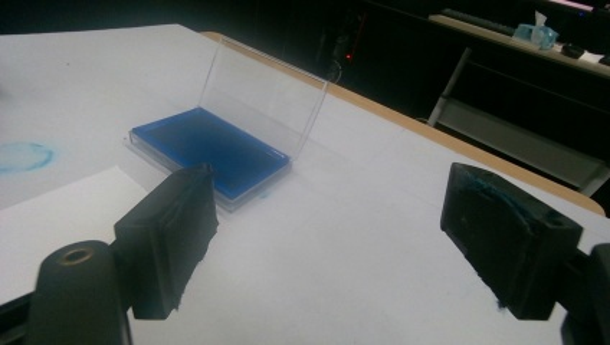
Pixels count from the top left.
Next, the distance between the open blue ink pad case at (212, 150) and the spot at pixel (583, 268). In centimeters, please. 28 centimeters
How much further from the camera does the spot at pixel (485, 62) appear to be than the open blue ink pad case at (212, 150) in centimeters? 119 centimeters
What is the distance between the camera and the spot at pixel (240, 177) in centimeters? 27 centimeters
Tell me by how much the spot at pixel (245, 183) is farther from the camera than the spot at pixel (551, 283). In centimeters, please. 20 centimeters
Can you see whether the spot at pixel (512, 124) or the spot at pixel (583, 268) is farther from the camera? the spot at pixel (512, 124)
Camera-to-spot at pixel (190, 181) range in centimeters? 8 centimeters
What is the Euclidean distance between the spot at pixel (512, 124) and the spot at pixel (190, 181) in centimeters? 181 centimeters
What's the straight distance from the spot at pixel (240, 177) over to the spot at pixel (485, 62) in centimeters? 162 centimeters
